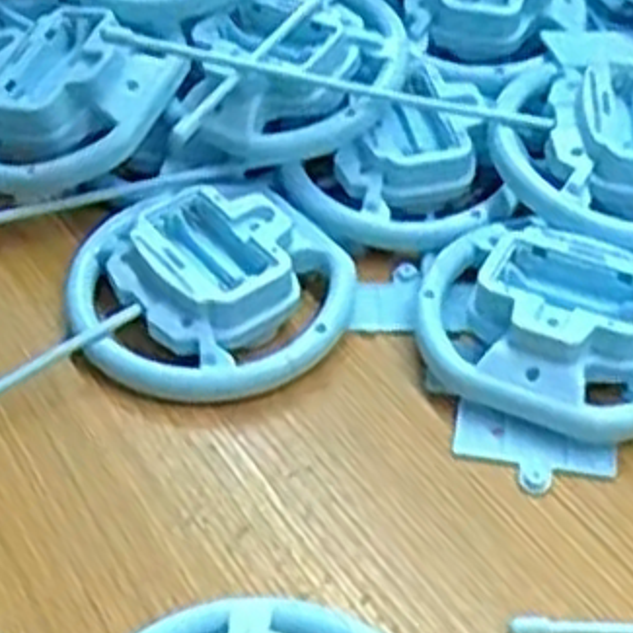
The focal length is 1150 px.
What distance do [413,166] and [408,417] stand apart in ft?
0.373

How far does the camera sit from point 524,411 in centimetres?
38.8

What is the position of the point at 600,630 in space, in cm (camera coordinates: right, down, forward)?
(8.0, 8.8, 32.7)

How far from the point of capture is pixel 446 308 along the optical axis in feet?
1.424

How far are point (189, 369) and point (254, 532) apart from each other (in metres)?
0.067

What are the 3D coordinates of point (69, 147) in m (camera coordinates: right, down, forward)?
(-0.101, -0.069, 0.467)

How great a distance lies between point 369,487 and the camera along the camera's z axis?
14.76 inches

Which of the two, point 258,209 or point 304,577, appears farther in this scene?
point 258,209

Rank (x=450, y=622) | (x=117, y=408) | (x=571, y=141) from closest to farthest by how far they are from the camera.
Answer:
(x=450, y=622), (x=117, y=408), (x=571, y=141)

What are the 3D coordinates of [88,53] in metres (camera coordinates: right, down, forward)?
(-0.095, -0.109, 0.473)

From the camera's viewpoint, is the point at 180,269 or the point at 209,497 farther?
the point at 180,269

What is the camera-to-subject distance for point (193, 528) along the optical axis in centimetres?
36.0

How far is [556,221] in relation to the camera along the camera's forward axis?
0.435 m

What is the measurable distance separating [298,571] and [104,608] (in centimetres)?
5.8

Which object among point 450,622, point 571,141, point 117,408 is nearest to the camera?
point 450,622

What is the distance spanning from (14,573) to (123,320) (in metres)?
0.103

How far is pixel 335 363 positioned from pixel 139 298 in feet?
0.247

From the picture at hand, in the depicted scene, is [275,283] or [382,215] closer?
[275,283]

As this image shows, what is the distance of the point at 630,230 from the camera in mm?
433

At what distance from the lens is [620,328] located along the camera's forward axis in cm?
38.7

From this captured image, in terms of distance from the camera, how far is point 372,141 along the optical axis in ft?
1.528

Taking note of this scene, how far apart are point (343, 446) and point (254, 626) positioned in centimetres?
8.8

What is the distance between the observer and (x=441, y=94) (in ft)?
1.585
